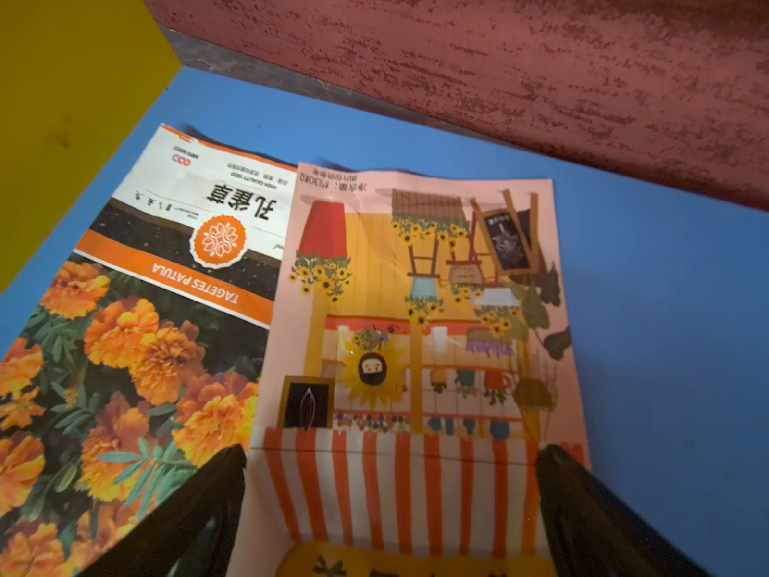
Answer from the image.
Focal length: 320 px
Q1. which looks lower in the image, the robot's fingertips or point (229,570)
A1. point (229,570)

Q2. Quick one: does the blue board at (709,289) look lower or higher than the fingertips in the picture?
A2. higher

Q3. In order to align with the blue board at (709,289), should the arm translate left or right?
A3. right

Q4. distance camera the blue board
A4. 12.3 cm

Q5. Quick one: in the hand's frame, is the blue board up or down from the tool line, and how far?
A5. 3.1 cm up

